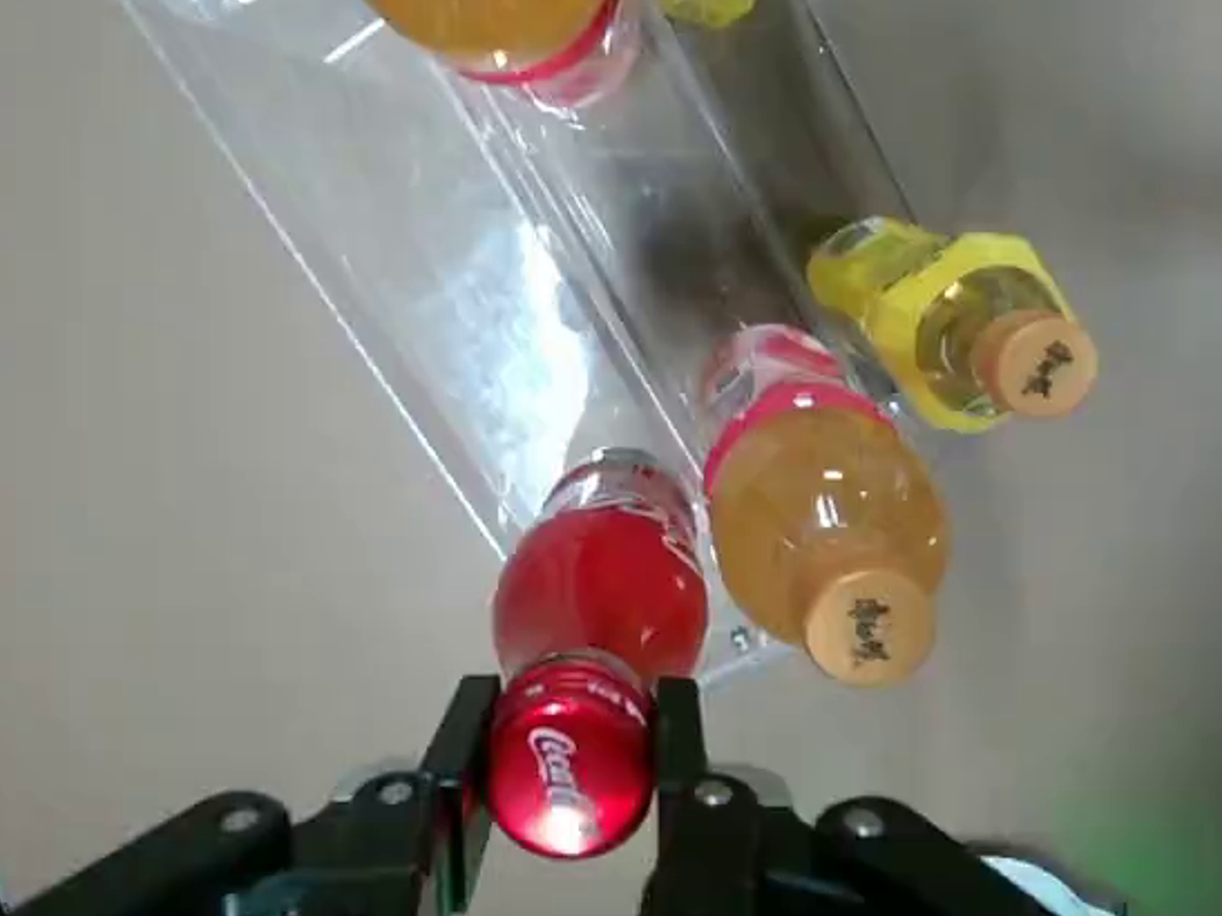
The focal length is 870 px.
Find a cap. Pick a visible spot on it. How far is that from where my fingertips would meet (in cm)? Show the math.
Where the fingertips would meet: at (581, 722), depth: about 15.6 cm
Cap: at (570, 754), depth: about 12.8 cm
Ahead = object depth - fingertip depth = 12.8 - 15.6 = -2.8 cm
Right of the fingertips: about 0.0 cm
Down from the fingertips: about -0.4 cm
Straight-line distance = sqrt(ahead^2 + right^2 + down^2) = sqrt((-2.8)^2 + 0.0^2 + (-0.4)^2) = 2.8 cm
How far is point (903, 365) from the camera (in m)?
0.29
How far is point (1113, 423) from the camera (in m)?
0.47
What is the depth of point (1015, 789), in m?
0.55
